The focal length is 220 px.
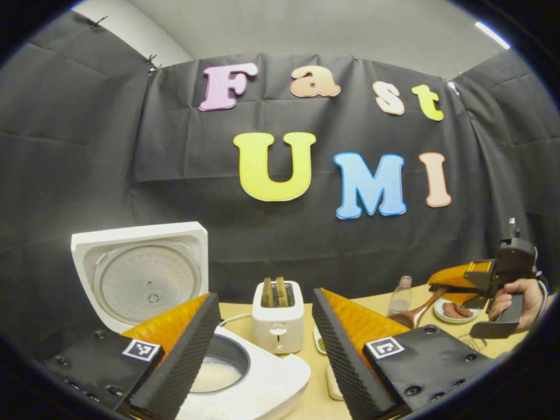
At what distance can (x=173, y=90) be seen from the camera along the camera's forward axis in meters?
0.868

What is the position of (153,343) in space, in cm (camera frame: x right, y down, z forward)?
(-5.9, 7.6, 6.9)

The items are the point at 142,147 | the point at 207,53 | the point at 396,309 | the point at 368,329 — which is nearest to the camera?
the point at 368,329

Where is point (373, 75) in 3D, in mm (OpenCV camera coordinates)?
(568, -874, 899)

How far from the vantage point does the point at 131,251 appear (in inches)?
10.88

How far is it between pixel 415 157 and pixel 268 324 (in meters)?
1.083

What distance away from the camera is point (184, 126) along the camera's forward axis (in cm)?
87.5

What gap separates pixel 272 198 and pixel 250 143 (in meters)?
0.295

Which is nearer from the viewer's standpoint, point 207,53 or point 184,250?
point 184,250

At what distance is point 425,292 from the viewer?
0.719 meters

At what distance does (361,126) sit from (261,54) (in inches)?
29.32

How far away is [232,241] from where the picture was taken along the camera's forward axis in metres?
0.901

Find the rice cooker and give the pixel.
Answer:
(242, 385)

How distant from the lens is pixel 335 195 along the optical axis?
914mm

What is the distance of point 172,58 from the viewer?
1559 mm

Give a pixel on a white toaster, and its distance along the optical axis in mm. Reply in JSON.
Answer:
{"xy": [277, 317], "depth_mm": 468}

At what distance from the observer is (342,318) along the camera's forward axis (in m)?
0.106

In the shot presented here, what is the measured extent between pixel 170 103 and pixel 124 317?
3.592 feet

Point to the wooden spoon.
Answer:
(412,316)

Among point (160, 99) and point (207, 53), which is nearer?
point (160, 99)
